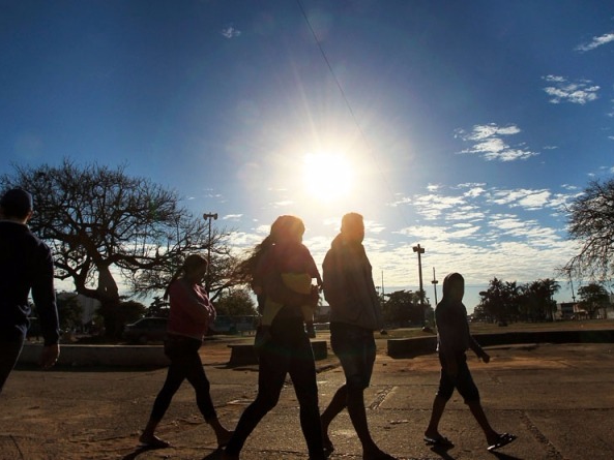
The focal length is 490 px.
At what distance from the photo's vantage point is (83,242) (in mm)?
23818

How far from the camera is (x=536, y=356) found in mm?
11840

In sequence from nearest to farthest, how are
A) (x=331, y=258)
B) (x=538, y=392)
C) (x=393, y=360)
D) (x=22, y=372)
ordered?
(x=331, y=258) < (x=538, y=392) < (x=22, y=372) < (x=393, y=360)

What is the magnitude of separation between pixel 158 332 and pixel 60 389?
19.2m

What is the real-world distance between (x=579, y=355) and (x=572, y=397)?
698cm

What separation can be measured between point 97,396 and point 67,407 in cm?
89

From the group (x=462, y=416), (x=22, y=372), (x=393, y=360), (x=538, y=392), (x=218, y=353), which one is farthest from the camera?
(x=218, y=353)

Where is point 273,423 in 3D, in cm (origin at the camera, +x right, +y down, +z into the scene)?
(-30, 180, 460)

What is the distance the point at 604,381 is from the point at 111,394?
665cm

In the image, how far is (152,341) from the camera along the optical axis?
2524cm

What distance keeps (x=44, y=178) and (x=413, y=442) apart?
24396mm

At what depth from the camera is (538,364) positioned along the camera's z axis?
377 inches

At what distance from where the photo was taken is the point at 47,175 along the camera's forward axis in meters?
23.9

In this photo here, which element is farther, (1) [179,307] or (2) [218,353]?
(2) [218,353]

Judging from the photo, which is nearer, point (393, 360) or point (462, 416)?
point (462, 416)

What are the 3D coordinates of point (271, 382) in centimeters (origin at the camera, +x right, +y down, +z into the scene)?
(-21, 93, 301)

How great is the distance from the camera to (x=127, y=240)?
995 inches

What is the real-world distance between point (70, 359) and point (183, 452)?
8.73 metres

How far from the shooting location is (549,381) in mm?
6853

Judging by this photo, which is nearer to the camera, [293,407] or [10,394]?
[293,407]

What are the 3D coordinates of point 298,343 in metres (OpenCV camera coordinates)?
(-0.05, 0.71, 3.07)

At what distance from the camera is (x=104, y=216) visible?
80.0ft

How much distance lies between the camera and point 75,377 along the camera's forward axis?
28.6ft
